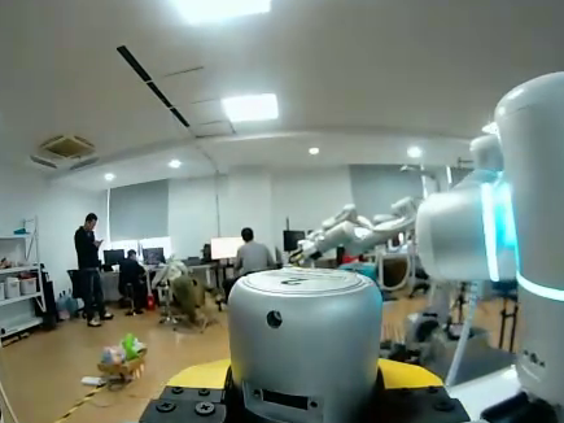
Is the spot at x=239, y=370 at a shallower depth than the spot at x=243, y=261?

Yes

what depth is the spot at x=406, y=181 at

4.73 m

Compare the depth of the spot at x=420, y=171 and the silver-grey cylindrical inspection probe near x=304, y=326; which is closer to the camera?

The silver-grey cylindrical inspection probe near x=304, y=326

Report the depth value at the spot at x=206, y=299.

3.66 m

